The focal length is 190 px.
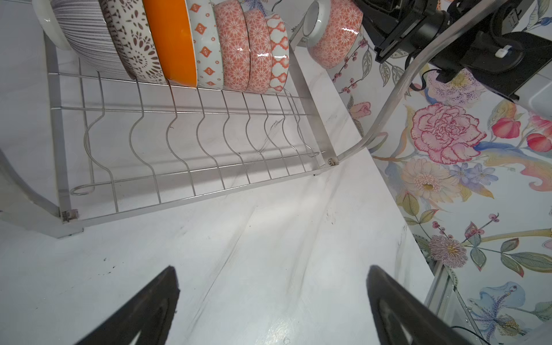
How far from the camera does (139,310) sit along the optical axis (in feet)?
0.225

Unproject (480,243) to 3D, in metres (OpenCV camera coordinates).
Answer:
(0.528, 0.181, 0.492)

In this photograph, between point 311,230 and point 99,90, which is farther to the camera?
point 311,230

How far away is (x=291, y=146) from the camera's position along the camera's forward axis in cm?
41.0

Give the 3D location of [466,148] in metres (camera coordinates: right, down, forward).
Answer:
(0.471, -0.043, 0.471)

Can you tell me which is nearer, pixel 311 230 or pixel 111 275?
pixel 111 275

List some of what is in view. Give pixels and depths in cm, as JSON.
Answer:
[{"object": "orange bowl", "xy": [175, 41], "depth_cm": 21.5}]

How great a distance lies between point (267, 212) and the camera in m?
0.328

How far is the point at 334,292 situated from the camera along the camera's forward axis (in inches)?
13.42

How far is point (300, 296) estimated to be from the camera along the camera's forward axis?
306mm

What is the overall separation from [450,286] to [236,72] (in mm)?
745

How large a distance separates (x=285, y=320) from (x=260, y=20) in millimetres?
402

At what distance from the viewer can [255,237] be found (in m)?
0.302

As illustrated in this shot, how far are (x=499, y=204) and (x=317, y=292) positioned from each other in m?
0.485

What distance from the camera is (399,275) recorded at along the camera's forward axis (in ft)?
1.461

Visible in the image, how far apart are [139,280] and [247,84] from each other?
0.272 m

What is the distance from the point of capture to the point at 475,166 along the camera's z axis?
46.6 centimetres

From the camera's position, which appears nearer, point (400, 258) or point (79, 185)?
point (79, 185)
